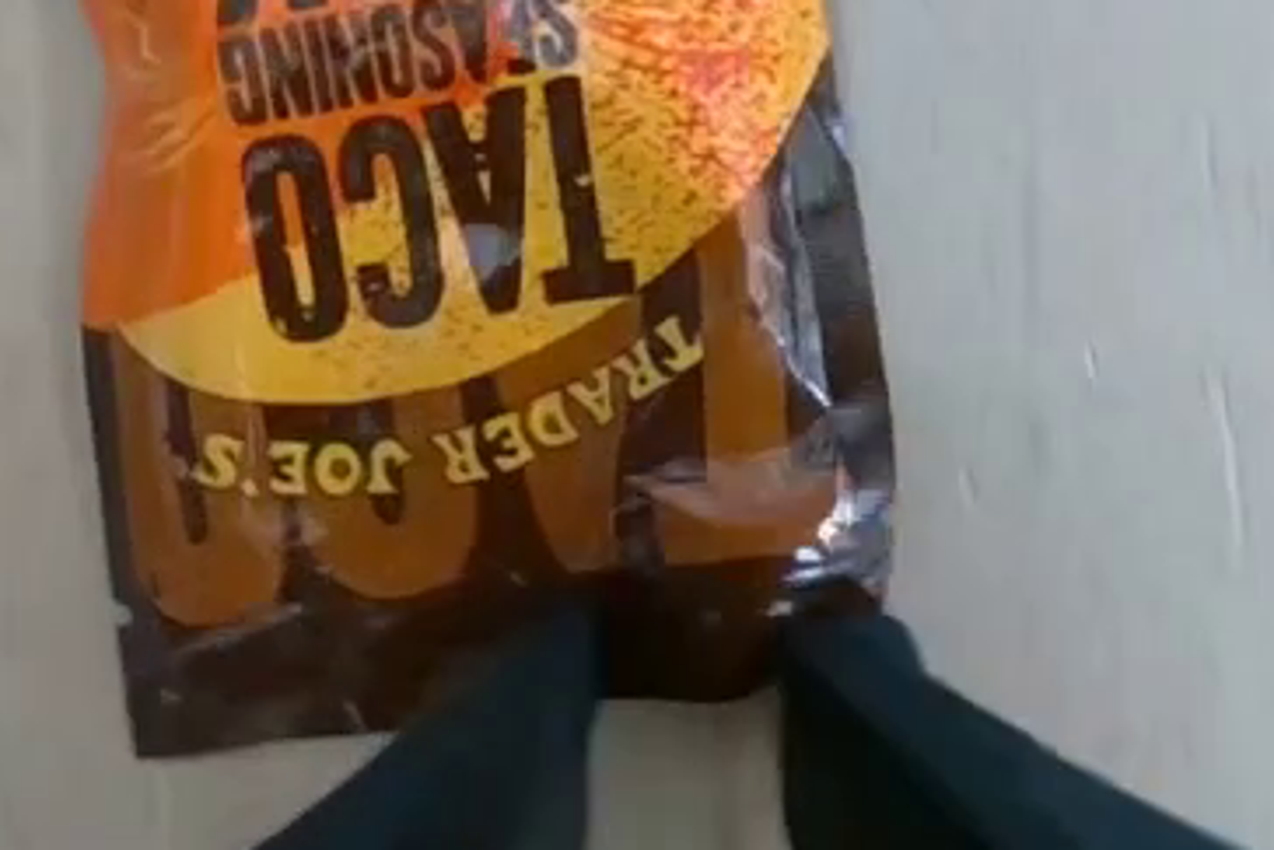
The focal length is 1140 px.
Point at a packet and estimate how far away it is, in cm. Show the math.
Location: (488, 390)
Edge pixels: (85, 321), (858, 241)
Size in the image = sqrt((858 - 85)**2 + (321 - 241)**2) = 777 px
True size ~ 6.2 cm
Distance from the camera = focal length * true size / size in the image = 1140 * 6.2 / 777 = 9.1 cm
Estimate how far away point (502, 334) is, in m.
0.089
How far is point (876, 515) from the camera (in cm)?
8.7
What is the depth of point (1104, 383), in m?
0.087
